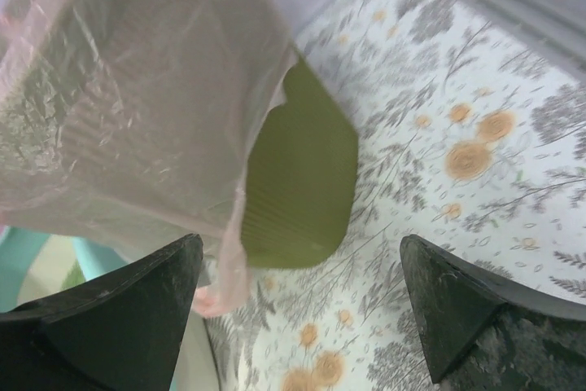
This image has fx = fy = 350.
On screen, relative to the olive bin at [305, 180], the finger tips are lower.
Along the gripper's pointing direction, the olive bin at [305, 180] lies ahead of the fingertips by 133 millimetres.
